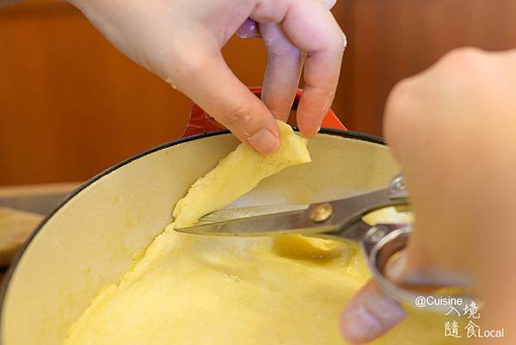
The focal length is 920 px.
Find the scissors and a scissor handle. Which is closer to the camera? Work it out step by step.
Scissors: at (338, 228), depth: about 47.3 cm
Scissor handle: at (411, 295), depth: about 40.7 cm
Comparison: 40.7 < 47.3
Closer to the camera: scissor handle
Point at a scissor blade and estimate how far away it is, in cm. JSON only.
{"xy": [263, 225], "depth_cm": 51.7}
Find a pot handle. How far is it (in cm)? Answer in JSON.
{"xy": [212, 125], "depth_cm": 59.9}
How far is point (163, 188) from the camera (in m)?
0.574
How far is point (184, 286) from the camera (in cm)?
58.4
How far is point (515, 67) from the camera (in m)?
0.383
